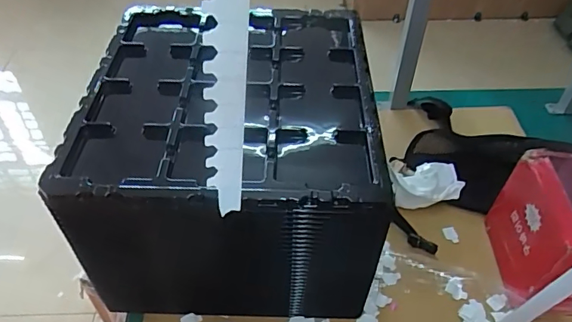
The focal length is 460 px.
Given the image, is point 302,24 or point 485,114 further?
point 485,114

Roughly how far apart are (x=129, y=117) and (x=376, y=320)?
389 millimetres

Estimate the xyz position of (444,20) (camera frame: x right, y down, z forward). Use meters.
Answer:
(0.850, -0.750, 2.562)

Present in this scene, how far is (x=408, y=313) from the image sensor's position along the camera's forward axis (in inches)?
22.69

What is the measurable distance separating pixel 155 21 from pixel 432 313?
544 mm

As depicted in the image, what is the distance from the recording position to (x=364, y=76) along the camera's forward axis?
58.0 centimetres

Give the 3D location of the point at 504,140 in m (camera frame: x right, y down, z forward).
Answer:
(0.352, -0.032, 0.757)

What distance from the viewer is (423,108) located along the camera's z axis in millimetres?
854

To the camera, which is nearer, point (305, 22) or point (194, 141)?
point (194, 141)

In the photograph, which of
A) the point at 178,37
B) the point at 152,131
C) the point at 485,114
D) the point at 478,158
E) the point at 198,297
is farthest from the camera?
the point at 485,114

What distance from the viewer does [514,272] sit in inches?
22.20

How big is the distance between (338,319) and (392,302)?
0.248 ft

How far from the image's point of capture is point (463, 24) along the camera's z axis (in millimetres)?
2550

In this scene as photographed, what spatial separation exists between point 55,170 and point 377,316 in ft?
1.349

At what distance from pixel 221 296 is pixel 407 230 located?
0.268 m

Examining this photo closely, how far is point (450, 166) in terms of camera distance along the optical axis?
2.289 feet

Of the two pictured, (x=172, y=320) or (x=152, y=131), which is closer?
(x=152, y=131)

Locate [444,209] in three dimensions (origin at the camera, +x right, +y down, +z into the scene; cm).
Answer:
(24.0, 7.5, 69.8)

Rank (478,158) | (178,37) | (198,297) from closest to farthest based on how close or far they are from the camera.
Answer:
(198,297) → (178,37) → (478,158)

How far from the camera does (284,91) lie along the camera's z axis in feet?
1.800

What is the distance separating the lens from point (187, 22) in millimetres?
671

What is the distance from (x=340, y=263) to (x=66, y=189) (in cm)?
34.1

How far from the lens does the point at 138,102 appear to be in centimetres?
55.2
